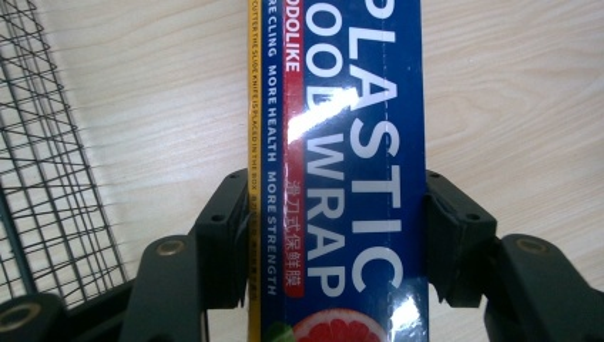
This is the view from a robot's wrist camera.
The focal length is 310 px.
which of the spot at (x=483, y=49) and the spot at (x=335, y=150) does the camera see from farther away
The spot at (x=483, y=49)

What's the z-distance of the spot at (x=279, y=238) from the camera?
7.7 cm

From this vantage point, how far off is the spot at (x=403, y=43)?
8.8 cm

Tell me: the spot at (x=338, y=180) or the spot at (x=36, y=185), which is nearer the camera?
The spot at (x=338, y=180)

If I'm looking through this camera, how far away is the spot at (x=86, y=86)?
19.6 cm

